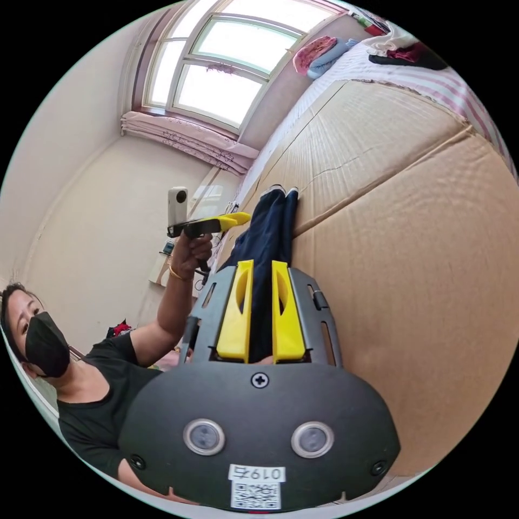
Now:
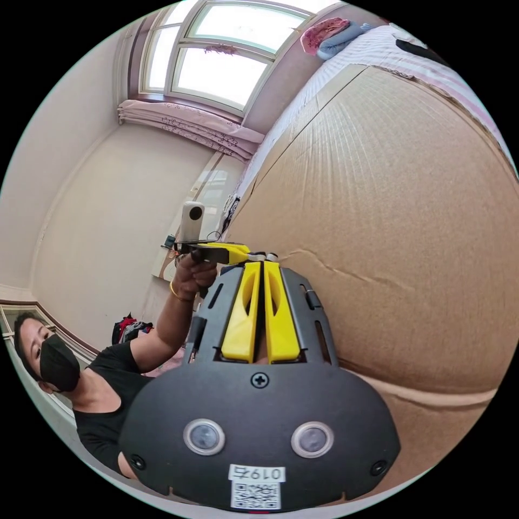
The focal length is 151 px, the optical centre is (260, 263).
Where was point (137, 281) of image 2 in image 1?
[133, 287]
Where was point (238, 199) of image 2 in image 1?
[237, 205]
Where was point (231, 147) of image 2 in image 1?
[228, 162]
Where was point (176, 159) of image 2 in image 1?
[175, 172]
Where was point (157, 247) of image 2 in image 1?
[155, 254]
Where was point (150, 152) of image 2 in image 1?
[151, 164]
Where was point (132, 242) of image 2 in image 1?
[130, 248]
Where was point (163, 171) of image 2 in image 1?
[163, 182]
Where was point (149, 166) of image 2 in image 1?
[149, 177]
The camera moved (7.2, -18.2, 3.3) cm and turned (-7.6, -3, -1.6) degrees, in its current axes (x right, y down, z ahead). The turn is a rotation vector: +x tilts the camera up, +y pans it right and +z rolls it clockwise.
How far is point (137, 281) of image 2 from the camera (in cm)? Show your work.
Match in image 1: (133, 287)
Lens distortion: too large to triangulate
Depth by eye: about 156.5 cm
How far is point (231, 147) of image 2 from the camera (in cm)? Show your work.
Match in image 1: (228, 162)
Lens distortion: too large to triangulate
Depth by eye: about 206.4 cm
